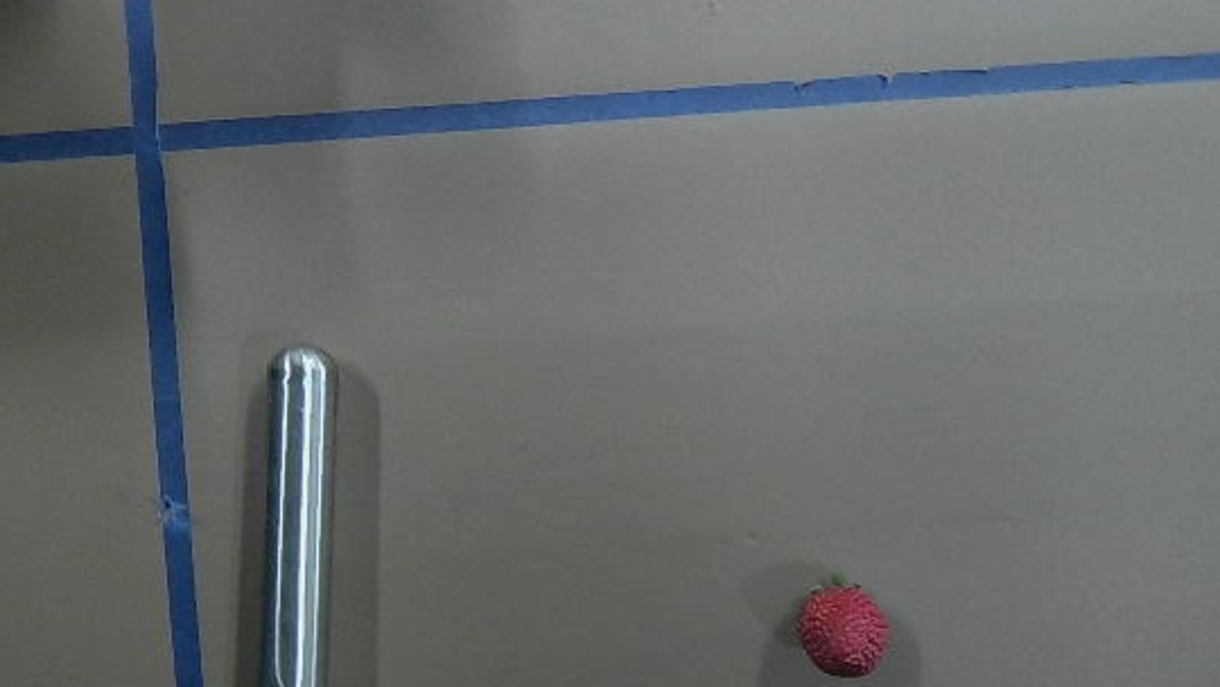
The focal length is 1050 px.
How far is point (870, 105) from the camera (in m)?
0.377
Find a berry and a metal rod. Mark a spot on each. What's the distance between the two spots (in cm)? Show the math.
Berry: pixel (841, 622), depth ~ 35.4 cm
Metal rod: pixel (303, 374), depth ~ 35.8 cm
Difference in the image plane ~ 20.0 cm
Depth difference = 35.8 - 35.4 = 0.4 cm
Total distance = sqrt(difference in the image plane**2 + depth difference**2) = sqrt(20.0**2 + 0.4**2) = 20.0 cm
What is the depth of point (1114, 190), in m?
0.378
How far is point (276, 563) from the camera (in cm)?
35.9
